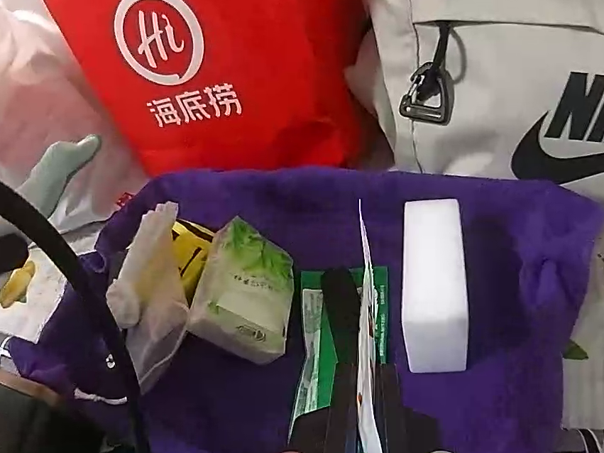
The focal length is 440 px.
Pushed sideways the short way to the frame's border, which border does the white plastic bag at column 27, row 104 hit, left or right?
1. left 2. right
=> 1.
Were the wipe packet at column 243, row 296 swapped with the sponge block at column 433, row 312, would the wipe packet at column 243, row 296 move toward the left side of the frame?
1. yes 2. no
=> 2.
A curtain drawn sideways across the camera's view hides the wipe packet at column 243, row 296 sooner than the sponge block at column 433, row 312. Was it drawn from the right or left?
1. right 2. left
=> 2.
